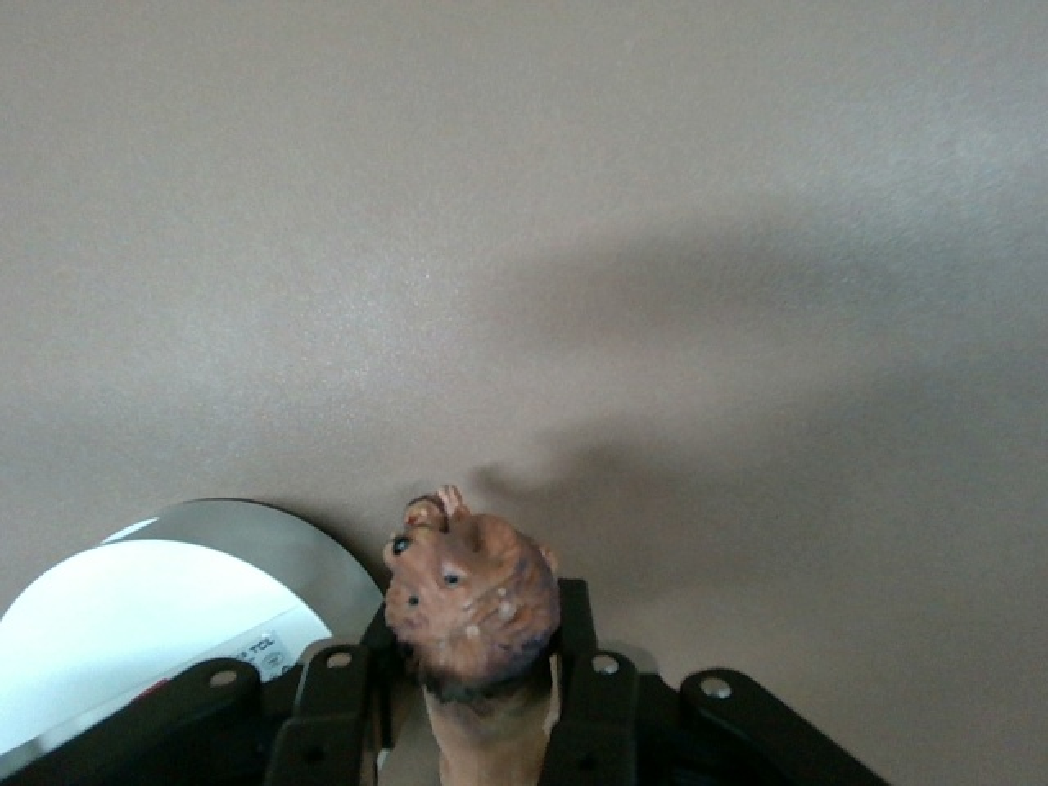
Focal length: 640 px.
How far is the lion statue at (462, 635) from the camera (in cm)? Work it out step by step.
True span ≈ 3.0 cm
Opposite edges: (395, 635), (552, 635)
Apparent span = 552 - 395 = 157 px
Depth = focal length * true span / apparent span = 640 * 3.0 / 157 = 12.2 cm
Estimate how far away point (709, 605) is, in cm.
19.9
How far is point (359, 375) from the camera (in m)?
0.20
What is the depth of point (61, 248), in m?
0.19
